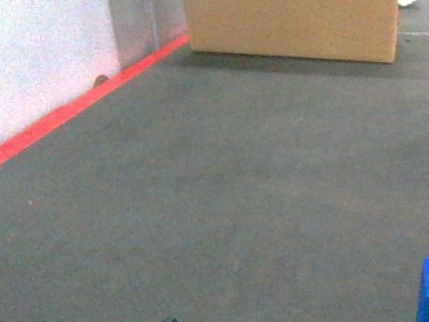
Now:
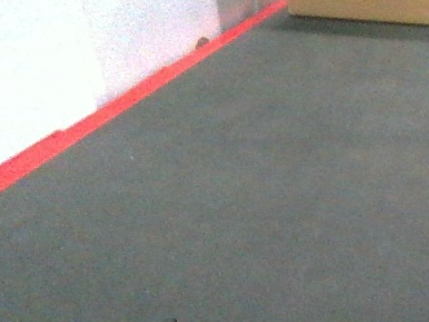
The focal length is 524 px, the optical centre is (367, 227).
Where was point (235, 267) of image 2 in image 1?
[153, 306]
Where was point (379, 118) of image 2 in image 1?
[289, 150]
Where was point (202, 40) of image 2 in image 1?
[100, 78]
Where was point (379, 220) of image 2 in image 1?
[296, 249]
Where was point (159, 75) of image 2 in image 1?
[54, 114]
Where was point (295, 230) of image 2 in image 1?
[213, 265]
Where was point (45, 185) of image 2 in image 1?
out of view
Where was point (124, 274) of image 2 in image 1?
out of view
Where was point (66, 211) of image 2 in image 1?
out of view
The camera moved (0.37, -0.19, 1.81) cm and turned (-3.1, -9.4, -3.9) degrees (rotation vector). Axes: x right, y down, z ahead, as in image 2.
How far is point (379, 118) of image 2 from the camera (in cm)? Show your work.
Same point in image 1: (289, 150)
Lens distortion: small
Without the rotation = (289, 150) rotated by (3.1, 9.4, 3.9) degrees = (382, 119)
Shift in x = 382 − 379 = 3 px, too small to triangulate
Depth by eye ≈ 70.9 cm
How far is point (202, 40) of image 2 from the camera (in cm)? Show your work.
Same point in image 1: (100, 78)
Lens distortion: small
Without the rotation = (100, 78) rotated by (3.1, 9.4, 3.9) degrees = (208, 43)
Shift in x = 208 − 202 = 6 px, too small to triangulate
Depth by eye ≈ 100.5 cm
